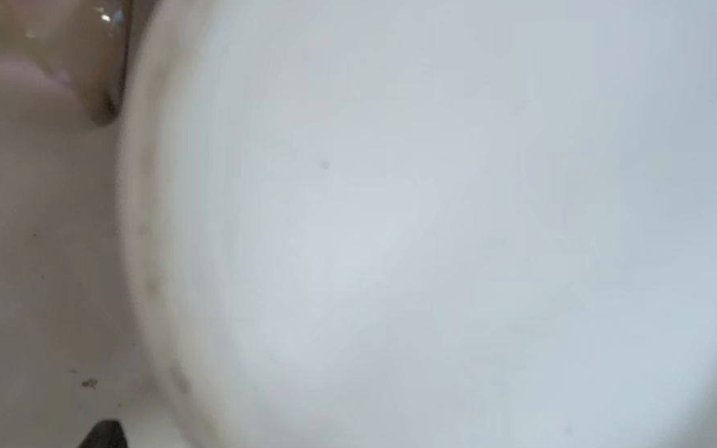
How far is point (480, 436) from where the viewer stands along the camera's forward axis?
0.050m

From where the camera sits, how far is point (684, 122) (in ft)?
0.175

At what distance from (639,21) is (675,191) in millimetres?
15

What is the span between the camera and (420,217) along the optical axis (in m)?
0.046

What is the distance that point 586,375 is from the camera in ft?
0.175

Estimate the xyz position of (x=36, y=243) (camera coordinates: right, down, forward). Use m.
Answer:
(-0.080, 0.005, 0.126)

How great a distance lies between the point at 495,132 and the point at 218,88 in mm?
23

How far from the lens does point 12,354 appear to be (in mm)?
127

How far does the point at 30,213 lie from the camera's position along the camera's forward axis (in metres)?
0.124

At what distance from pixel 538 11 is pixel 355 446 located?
3.7 centimetres

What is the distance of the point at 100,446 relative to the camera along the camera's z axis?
0.084 metres

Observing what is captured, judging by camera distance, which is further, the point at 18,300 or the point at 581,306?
the point at 18,300

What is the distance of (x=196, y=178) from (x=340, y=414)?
2.1 centimetres

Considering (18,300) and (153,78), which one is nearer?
(153,78)

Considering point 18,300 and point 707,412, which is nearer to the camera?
point 707,412

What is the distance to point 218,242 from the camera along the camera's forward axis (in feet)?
0.136

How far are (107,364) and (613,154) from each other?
126 millimetres

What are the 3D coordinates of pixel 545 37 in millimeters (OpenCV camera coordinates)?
(15, -15, 47)

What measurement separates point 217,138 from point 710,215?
4.6cm

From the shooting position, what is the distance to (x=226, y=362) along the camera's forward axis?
0.141ft

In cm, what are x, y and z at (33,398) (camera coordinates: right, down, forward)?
(-8.1, 4.0, 13.0)
